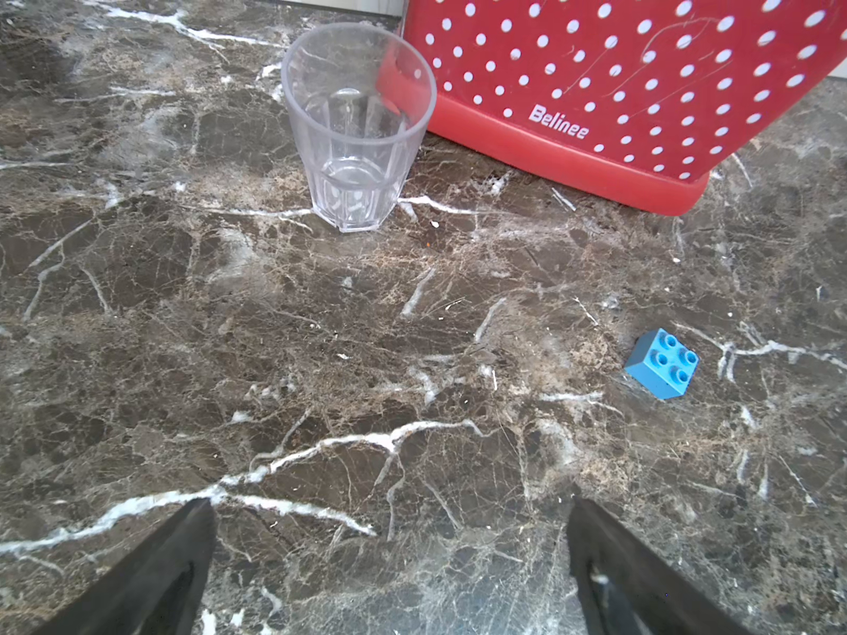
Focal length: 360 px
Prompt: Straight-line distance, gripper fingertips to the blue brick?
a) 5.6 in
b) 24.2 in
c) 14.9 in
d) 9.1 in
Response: d)

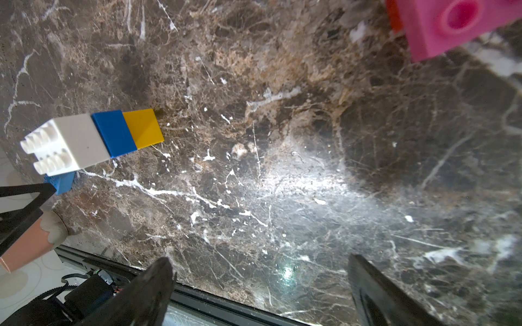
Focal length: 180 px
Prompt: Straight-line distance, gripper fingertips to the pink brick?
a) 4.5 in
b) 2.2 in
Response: a)

